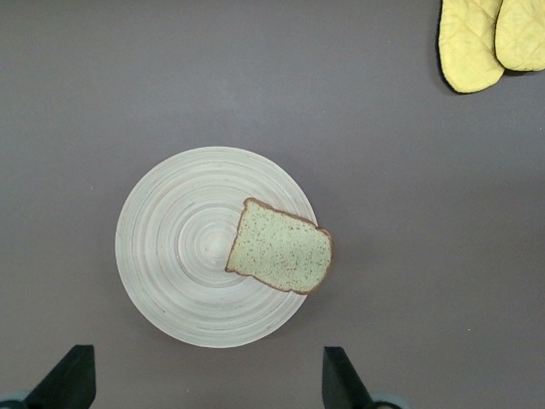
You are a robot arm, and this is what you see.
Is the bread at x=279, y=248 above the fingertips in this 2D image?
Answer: yes
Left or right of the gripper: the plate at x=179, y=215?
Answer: left
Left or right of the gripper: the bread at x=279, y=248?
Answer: right
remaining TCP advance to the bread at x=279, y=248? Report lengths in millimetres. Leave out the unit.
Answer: 388
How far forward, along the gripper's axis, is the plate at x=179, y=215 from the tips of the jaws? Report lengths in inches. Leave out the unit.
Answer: 16.8
